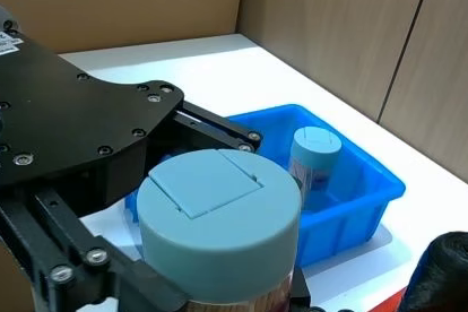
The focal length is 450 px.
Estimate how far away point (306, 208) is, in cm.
47.9
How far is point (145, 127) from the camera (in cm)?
16.0
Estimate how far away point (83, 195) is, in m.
0.15
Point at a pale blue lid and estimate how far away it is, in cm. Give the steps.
Position in the image: (217, 209)
Edge pixels: (140, 226), (297, 226)
Apparent span = 297 − 140 = 157 px
Actual span ≈ 4.2 cm
Distance = focal length × actual span ÷ apparent span = 450 × 4.2 ÷ 157 = 12.0 cm
